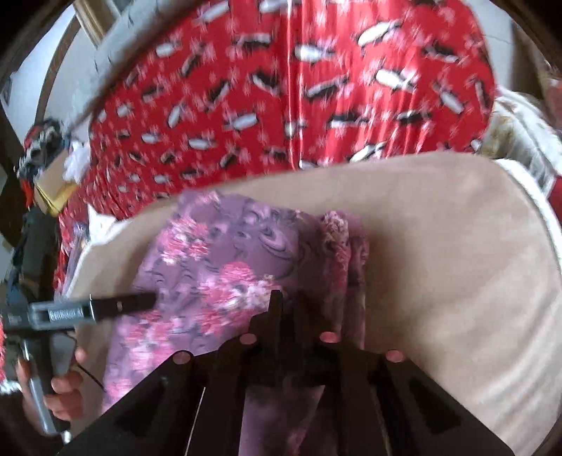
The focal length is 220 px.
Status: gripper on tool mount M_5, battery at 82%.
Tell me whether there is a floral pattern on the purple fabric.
Yes, the purple fabric has a pink floral pattern.

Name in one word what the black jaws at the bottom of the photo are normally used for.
Gripping

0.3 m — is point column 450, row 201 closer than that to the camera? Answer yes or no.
yes

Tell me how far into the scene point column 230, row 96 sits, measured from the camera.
around 0.230 m

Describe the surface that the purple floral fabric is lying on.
The purple floral fabric is lying on a plain beige, padded-looking surface.

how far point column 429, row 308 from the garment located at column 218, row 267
around 0.142 m

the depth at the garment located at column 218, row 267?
around 0.147 m

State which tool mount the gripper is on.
Tool mount M_5

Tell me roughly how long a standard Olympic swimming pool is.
A standard Olympic swimming pool is 50 metres long.

